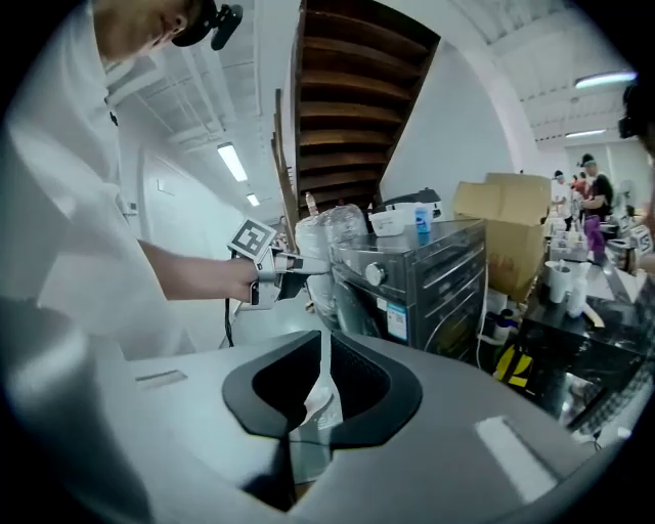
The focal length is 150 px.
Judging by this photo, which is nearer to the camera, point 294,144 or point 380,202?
point 294,144

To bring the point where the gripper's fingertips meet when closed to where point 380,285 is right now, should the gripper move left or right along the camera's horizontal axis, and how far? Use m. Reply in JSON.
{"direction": "right", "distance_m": 0.151}

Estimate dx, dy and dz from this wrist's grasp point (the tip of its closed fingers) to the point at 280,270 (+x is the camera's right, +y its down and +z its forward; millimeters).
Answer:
(-78, -28, 163)

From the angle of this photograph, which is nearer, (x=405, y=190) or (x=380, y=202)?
(x=405, y=190)

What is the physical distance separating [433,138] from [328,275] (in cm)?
173.1

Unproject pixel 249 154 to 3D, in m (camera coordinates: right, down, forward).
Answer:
(-1.307, -1.688, 2.120)

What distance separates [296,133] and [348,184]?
41.93 inches

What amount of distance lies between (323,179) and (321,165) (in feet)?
0.81

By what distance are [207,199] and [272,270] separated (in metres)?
2.68

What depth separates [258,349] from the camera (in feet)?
0.23

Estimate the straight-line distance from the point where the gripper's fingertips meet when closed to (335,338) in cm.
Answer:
1.8

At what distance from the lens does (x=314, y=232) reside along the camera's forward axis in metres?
1.22

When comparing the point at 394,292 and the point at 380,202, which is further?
the point at 380,202

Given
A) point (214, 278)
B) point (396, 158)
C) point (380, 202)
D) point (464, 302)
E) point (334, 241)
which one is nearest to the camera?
point (214, 278)

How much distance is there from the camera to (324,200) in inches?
79.23

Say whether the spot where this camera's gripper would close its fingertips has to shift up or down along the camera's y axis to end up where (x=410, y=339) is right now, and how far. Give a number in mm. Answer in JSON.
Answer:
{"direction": "down", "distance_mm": 175}

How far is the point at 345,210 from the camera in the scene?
121.9cm

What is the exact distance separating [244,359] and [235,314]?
2.52m

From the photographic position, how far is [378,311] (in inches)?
18.29

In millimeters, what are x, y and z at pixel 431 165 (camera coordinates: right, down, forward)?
(1086, -966, 1327)

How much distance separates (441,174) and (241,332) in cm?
288.7

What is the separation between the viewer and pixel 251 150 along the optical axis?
2057 millimetres

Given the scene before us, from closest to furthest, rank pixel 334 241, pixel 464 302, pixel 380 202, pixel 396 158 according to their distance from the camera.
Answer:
pixel 464 302 → pixel 334 241 → pixel 396 158 → pixel 380 202

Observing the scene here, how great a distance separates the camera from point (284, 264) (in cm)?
26.7

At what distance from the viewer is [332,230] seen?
1181 mm

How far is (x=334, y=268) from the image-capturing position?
2.692ft

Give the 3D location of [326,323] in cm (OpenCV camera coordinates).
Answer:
(-1.6, 64.3, 141.0)
